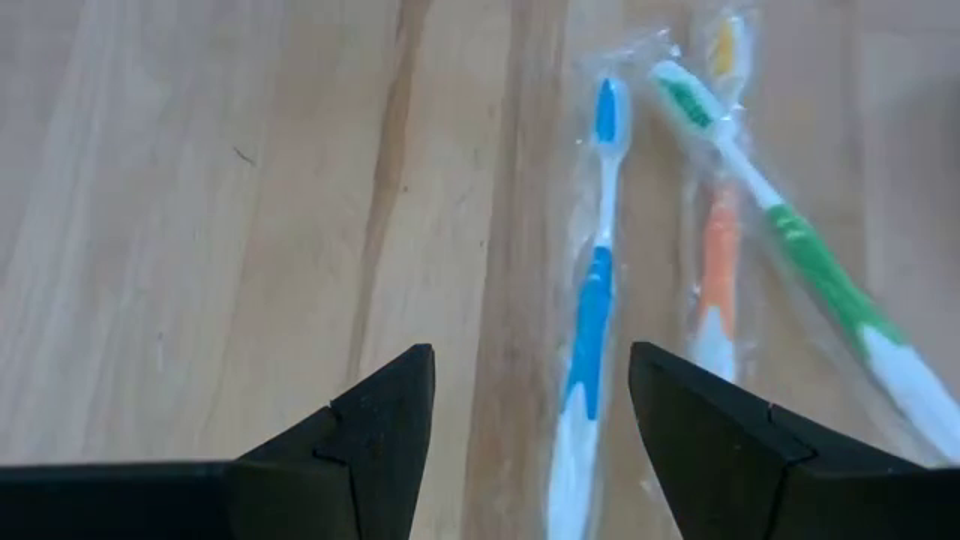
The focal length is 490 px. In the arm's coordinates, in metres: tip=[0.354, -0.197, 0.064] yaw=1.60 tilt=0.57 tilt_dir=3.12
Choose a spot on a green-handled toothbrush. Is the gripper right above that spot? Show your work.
Green-handled toothbrush: pixel (911, 383)
Going straight down, the gripper lands at: (507, 368)
Gap right in the picture ≈ 0.136 m
Gap up in the picture ≈ -0.006 m
Picture right, in the arm's axes = (cos(yaw), sin(yaw)) = (cos(1.60), sin(1.60)) = (-0.029, 1.000)
Picture up, in the arm's axes = (-sin(yaw), cos(yaw)) = (-1.000, -0.029)
Move = gap right × picture right + gap up × picture up = 0.136 × (-0.029, 1.000) + (-0.006) × (-1.000, -0.029) = (0.002, 0.136) m
Target = tip + move = (0.354, -0.197) + (0.002, 0.136) = (0.356, -0.061) m
Distance to move = √(0.002² + 0.136²) = 0.136 m
Lined up (within 0.02 m)? 0.136 ≥ 0.02, so no
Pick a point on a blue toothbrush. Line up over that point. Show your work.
Blue toothbrush: pixel (578, 425)
Going straight down, the gripper lands at: (507, 368)
Gap right in the picture ≈ 0.022 m
Gap up in the picture ≈ -0.019 m
Picture right, in the arm's axes = (cos(yaw), sin(yaw)) = (cos(1.60), sin(1.60)) = (-0.029, 1.000)
Picture up, in the arm's axes = (-sin(yaw), cos(yaw)) = (-1.000, -0.029)
Move = gap right × picture right + gap up × picture up = 0.022 × (-0.029, 1.000) + (-0.019) × (-1.000, -0.029) = (0.018, 0.023) m
Target = tip + move = (0.354, -0.197) + (0.018, 0.023) = (0.372, -0.174) m
Distance to move = √(0.018² + 0.023²) = 0.029 m
Already lined up (within 0.02 m)? 0.029 ≥ 0.02, so no
